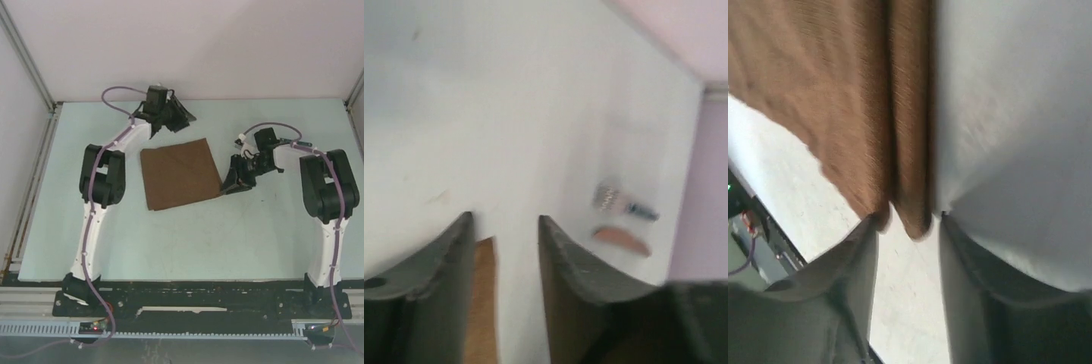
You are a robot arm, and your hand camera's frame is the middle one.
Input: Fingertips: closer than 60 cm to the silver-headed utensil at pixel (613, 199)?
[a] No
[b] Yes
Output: [b] Yes
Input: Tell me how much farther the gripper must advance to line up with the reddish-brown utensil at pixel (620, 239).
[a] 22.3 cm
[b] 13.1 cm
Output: [b] 13.1 cm
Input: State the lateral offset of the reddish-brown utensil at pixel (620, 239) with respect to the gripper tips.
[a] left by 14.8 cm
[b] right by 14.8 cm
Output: [b] right by 14.8 cm
